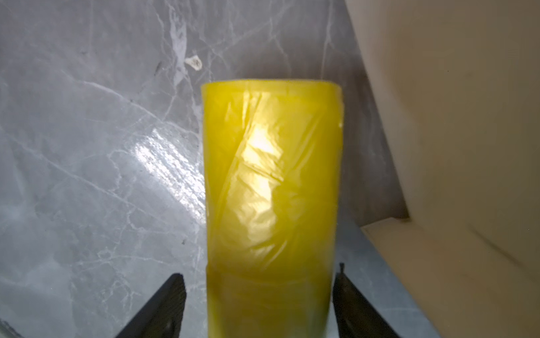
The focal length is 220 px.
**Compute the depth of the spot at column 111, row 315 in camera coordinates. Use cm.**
13.5 centimetres

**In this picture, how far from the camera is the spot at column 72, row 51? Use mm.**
103 millimetres

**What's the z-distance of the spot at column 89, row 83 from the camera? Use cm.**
10.6 centimetres

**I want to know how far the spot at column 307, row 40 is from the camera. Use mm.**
100 millimetres

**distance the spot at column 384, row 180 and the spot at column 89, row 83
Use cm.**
15.4 centimetres

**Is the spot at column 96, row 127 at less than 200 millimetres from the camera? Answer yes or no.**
Yes

